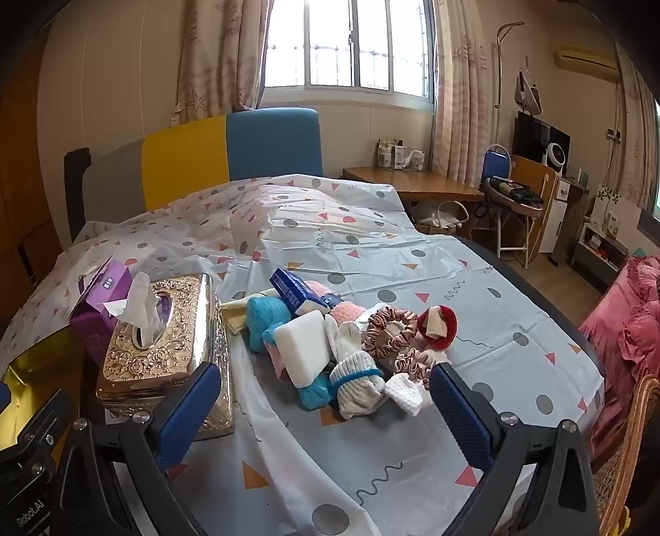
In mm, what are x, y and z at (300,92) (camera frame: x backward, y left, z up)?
(-1010, 123, 1006)

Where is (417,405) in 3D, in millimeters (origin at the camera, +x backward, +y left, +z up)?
(-187, -79, -99)

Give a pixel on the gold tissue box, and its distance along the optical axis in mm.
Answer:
(165, 342), 186 mm

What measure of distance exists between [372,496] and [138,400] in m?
0.22

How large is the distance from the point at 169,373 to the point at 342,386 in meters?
0.16

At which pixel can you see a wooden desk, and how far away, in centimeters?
[412,181], 101.0 centimeters

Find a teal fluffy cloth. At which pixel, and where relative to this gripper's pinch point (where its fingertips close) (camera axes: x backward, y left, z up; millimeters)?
(264, 319), offset (-153, 69, 1)

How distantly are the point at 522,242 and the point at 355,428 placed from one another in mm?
1944

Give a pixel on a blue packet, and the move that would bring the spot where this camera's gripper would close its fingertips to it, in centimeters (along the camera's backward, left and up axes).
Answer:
[295, 290], offset (-17.4, 3.6, 3.3)

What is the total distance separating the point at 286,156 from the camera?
2.937 ft

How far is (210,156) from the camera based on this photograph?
0.82 m

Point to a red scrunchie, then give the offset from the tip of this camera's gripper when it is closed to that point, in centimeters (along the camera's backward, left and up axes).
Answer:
[439, 325], offset (-11.2, -11.8, -0.2)

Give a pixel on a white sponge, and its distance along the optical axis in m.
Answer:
[303,350], 0.218 m

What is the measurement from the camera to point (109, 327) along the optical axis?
0.668 feet

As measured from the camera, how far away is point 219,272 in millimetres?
457

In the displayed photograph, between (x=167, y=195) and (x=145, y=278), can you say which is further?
(x=167, y=195)

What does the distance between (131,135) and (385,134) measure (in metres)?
1.37

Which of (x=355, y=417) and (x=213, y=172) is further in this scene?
(x=213, y=172)

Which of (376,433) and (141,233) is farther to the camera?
(141,233)

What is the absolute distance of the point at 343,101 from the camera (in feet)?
3.52

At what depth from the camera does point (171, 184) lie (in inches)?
32.05

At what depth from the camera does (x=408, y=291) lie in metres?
0.41

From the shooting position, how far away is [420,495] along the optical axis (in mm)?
159
